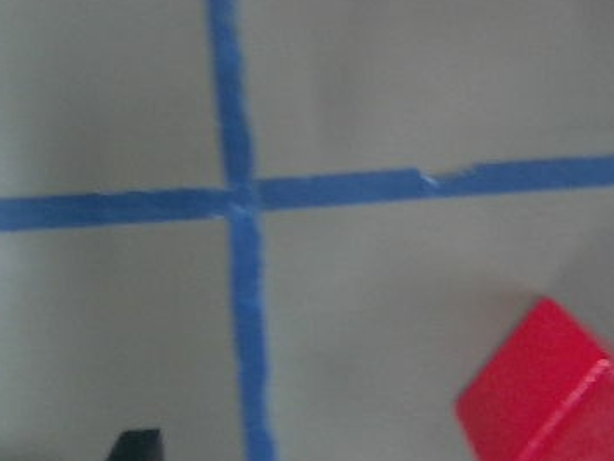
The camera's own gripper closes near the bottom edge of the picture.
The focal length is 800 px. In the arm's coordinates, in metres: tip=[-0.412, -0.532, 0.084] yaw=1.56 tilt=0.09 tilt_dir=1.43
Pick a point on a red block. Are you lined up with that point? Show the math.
Red block: at (559, 416)
Where the gripper would land: (356, 307)
Offset right in the picture ≈ 0.048 m
Offset up in the picture ≈ -0.016 m
Picture right, in the arm's axes = (cos(yaw), sin(yaw)) = (cos(1.56), sin(1.56)) = (0.011, 1.000)
Picture up, in the arm's axes = (-sin(yaw), cos(yaw)) = (-1.000, 0.011)
Move = offset right · picture right + offset up · picture up = 0.048 · (0.011, 1.000) + (-0.016) · (-1.000, 0.011) = (0.017, 0.048) m
New position = tip + move = (-0.412, -0.532) + (0.017, 0.048) = (-0.395, -0.484) m
Length of the move = √(0.017² + 0.048²) = 0.051 m
Lined up (within 0.02 m)? 0.051 ≥ 0.02, so no
